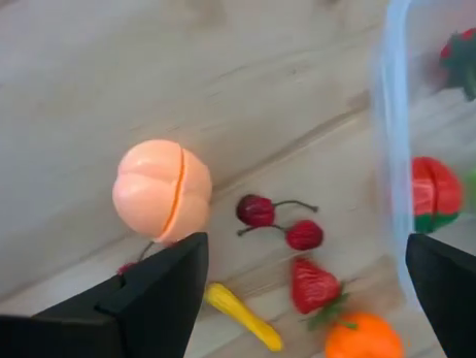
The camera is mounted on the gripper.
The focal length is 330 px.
What is the two-direction offset between the gripper axis and the strawberry at (314, 286)?
[a] right: 1.2 centimeters, up: 7.4 centimeters
[b] right: 1.2 centimeters, down: 7.4 centimeters
b
Looking down the gripper's axis, how far ahead of the tips is the strawberry at (314, 286)?
[a] 8.0 centimeters
[b] 3.6 centimeters
[c] 2.4 centimeters
[d] 5.3 centimeters
a
